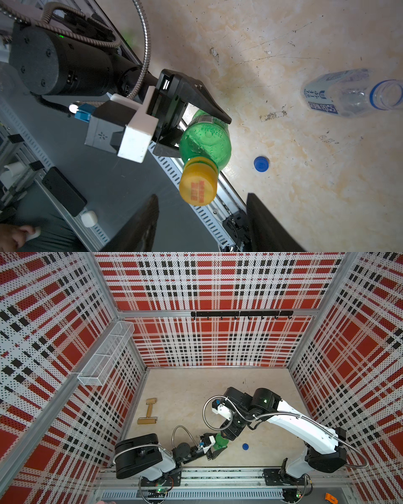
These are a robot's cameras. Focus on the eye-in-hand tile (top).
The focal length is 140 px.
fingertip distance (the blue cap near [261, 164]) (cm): 27.9
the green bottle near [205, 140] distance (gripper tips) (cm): 6.5
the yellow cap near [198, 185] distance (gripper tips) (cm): 1.2
